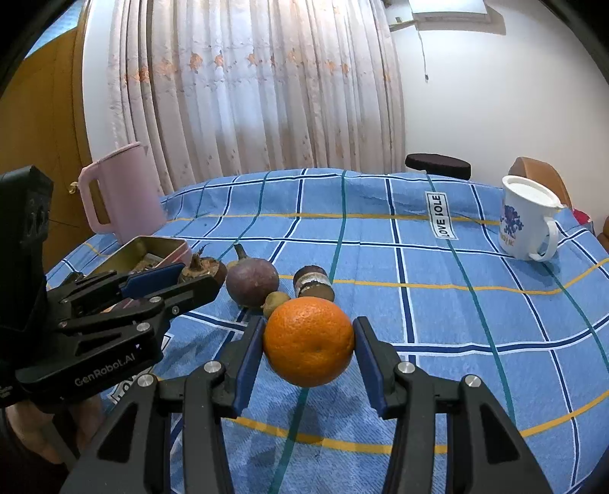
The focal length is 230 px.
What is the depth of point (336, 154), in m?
1.59
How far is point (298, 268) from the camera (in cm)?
26.9
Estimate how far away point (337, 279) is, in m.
0.24
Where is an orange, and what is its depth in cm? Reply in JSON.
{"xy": [308, 340], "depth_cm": 10.0}
